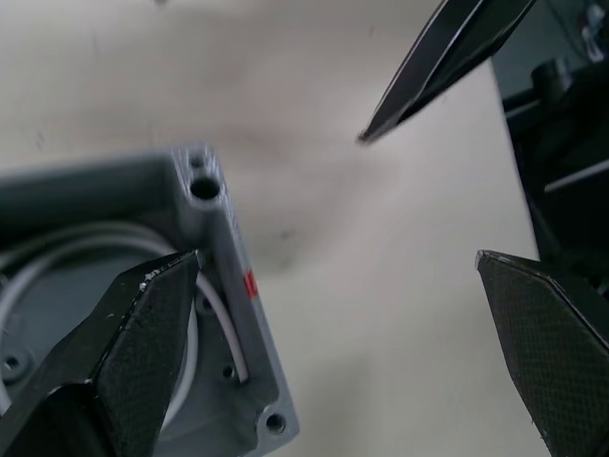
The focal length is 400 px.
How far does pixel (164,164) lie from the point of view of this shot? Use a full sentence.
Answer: The range from the camera to pixel (164,164) is 11 centimetres.
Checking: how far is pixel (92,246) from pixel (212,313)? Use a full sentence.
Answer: In the real scene, pixel (92,246) and pixel (212,313) are separated by 4 centimetres, point to point.
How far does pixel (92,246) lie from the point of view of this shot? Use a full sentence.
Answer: Judging by eye, pixel (92,246) is 12 centimetres from the camera.
